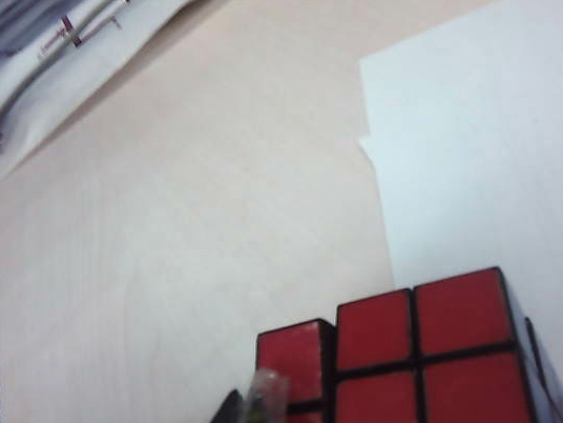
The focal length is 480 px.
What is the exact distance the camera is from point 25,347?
0.853ft

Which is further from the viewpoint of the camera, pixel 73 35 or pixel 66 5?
pixel 66 5

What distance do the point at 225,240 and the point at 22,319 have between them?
0.451 ft

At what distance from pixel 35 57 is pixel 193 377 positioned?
37.9cm

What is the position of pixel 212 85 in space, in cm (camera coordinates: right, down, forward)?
(-4.6, -8.4, 32.0)

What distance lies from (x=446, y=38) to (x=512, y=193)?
10.0 cm

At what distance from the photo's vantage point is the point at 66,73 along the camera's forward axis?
0.41m

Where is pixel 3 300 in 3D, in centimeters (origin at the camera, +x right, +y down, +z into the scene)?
(-17.0, 5.4, 29.7)

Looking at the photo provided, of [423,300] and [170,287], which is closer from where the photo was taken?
[423,300]

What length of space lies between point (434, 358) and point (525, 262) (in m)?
0.08

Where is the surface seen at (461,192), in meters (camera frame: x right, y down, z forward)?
(0.069, -0.007, 0.182)

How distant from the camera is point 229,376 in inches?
7.36

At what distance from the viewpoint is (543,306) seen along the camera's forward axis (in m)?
0.14

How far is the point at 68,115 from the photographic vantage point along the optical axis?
0.40 meters

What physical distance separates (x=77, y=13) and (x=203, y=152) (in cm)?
26.2

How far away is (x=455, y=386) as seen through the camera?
3.43 inches

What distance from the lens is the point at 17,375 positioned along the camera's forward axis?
25.1 centimetres

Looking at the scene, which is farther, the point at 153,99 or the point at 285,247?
the point at 153,99

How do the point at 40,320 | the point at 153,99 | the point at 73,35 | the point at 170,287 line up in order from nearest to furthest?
the point at 170,287, the point at 40,320, the point at 153,99, the point at 73,35

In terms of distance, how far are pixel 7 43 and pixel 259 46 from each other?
30.6 cm

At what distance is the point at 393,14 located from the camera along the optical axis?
10.47 inches

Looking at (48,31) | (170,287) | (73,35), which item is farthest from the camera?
(48,31)

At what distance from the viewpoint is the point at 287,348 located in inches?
4.26
